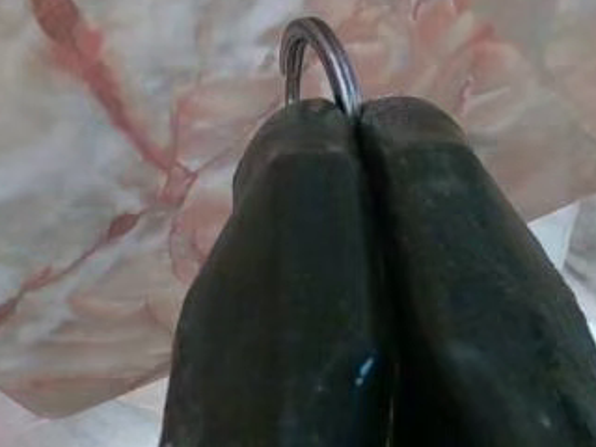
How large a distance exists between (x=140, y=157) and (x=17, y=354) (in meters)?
0.160

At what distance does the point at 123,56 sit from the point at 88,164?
6.2 cm

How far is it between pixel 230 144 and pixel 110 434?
541 mm

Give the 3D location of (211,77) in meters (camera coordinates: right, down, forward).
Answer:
(-0.038, -0.064, 0.326)

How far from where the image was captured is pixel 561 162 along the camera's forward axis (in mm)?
495

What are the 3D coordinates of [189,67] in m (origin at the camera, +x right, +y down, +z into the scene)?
(-0.046, -0.066, 0.318)

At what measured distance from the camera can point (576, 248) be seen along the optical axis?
0.862m

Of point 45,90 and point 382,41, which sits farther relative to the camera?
point 382,41

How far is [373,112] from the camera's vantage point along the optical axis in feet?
0.289

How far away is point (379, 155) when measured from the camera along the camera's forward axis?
0.256ft

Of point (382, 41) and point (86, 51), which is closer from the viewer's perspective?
point (86, 51)

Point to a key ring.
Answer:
(321,62)

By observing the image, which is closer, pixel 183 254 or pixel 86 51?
pixel 86 51

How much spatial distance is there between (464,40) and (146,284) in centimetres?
21.8

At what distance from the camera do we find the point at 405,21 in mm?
344

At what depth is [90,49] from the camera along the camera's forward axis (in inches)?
11.54

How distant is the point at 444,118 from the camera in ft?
0.284

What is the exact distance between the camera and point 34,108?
0.307 metres
